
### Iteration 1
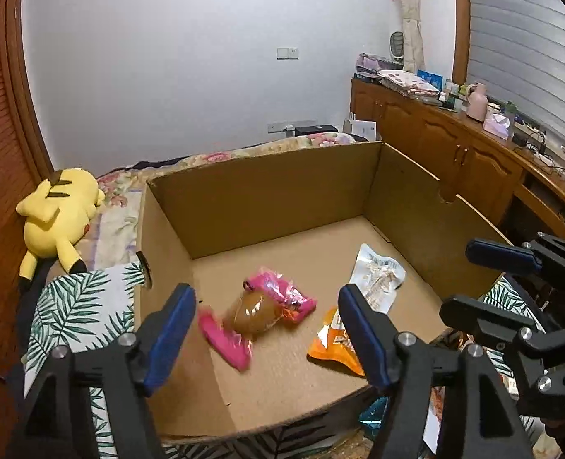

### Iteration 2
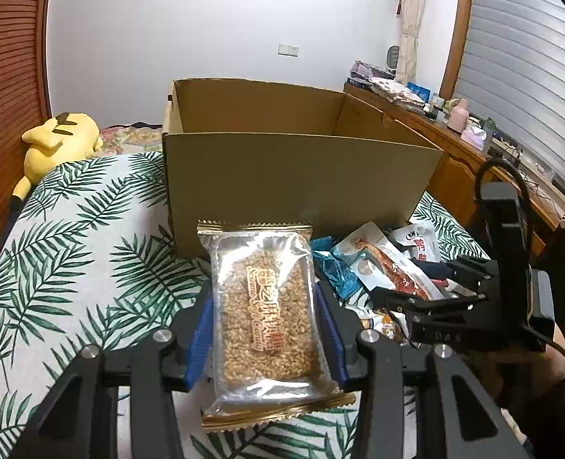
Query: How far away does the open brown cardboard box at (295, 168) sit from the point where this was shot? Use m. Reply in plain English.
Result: Depth: 0.20 m.
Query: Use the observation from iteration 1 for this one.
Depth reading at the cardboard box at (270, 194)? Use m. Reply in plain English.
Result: Around 0.30 m.
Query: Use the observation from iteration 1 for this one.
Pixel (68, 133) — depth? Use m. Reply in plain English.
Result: 1.26 m, roughly.
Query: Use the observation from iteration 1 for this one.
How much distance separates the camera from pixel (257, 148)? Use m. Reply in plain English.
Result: Approximately 1.16 m.
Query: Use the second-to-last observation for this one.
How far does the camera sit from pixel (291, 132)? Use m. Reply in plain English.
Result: Roughly 1.98 m from the viewpoint.
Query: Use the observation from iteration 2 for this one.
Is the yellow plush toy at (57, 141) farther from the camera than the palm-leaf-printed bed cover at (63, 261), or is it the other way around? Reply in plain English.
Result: The yellow plush toy is the more distant one.
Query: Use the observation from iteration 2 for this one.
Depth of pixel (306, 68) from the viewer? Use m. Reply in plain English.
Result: 1.80 m from the camera.
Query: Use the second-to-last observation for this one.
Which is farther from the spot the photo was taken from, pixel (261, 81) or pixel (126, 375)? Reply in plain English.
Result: I'd go with pixel (261, 81).
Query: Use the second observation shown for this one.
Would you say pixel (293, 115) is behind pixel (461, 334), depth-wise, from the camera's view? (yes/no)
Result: Yes.
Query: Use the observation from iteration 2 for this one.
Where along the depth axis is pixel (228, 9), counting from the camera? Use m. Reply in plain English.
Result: 1.27 m or so.
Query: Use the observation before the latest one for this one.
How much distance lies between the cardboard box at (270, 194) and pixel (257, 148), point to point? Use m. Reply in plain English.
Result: 0.93 m or so.
